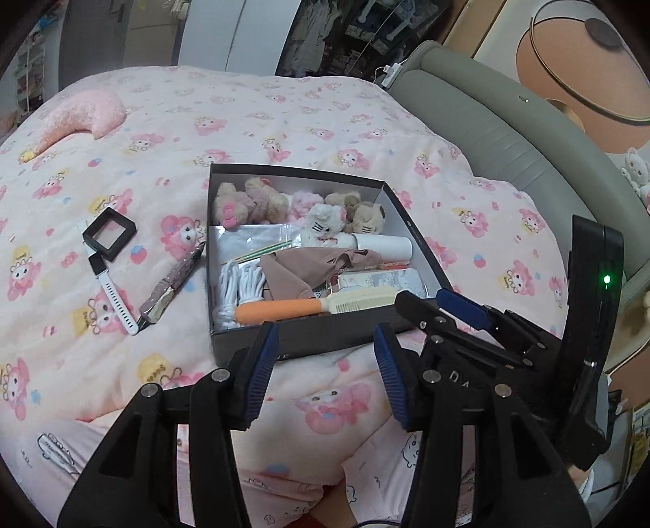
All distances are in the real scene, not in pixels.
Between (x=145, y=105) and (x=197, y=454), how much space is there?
34.53 inches

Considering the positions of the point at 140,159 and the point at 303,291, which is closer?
the point at 303,291

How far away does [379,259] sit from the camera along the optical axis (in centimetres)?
32.7

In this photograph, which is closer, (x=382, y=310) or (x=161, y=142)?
(x=382, y=310)

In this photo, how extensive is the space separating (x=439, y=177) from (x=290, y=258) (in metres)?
0.515

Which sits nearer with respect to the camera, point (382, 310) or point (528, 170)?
point (382, 310)

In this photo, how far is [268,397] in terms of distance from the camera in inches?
9.66

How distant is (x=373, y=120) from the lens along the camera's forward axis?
0.729 metres

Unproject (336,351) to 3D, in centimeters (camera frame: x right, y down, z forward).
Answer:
(1.6, 11.1, 30.6)

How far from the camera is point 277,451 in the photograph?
0.183 metres

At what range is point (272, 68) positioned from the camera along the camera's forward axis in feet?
4.698

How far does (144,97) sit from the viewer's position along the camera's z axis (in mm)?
530

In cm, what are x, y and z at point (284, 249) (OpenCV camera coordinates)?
(-4.7, -1.8, 30.2)

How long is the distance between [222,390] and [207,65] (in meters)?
2.084

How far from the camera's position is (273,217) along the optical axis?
1.094ft

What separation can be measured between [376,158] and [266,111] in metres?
0.395

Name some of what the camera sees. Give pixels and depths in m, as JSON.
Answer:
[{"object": "white watch", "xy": [112, 290], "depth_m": 0.238}, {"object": "box", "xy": [325, 339], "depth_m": 0.267}, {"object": "foil wrapper", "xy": [171, 286], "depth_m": 0.268}, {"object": "soft quilt", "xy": [284, 122], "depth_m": 0.631}]

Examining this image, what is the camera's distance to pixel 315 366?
0.282 metres
